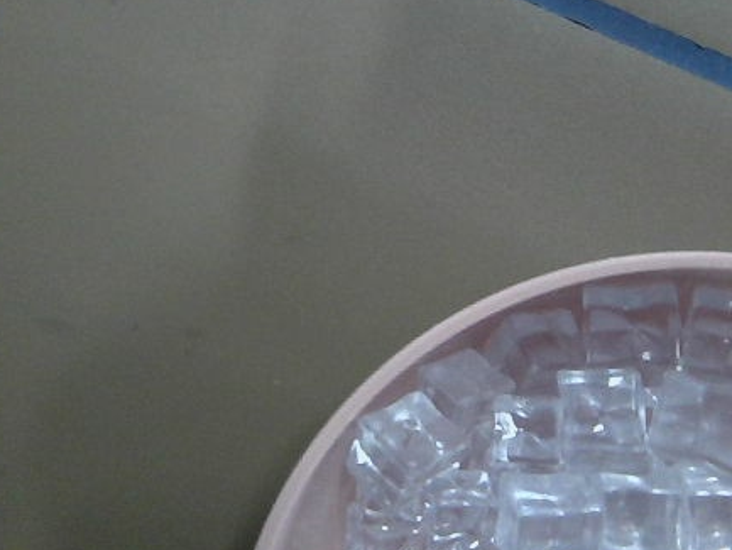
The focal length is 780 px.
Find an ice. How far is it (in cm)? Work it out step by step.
Pixel: (602, 432)
Edges: (601, 369), (605, 470)
Apparent span = sqrt((605 - 601)**2 + (470 - 369)**2) = 101 px
Physical span ~ 2.7 cm
Distance from the camera = focal length * physical span / apparent span = 780 * 2.7 / 101 = 20.9 cm
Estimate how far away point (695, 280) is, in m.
0.201
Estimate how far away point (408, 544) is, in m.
0.223
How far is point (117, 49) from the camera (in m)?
0.271
